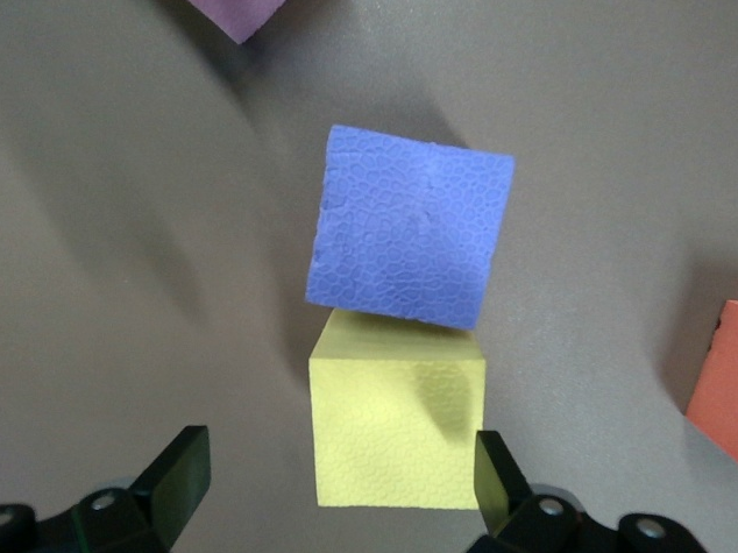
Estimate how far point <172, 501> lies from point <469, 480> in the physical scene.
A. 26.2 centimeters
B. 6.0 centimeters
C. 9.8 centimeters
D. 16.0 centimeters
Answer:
C. 9.8 centimeters
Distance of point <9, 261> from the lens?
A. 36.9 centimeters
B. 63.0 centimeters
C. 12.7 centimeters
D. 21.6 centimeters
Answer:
D. 21.6 centimeters
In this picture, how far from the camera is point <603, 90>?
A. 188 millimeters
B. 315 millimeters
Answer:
A. 188 millimeters
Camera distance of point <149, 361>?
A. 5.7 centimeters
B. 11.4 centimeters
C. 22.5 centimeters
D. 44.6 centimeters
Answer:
C. 22.5 centimeters
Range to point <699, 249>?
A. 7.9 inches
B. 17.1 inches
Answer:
A. 7.9 inches
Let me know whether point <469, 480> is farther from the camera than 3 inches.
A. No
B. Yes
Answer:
B. Yes
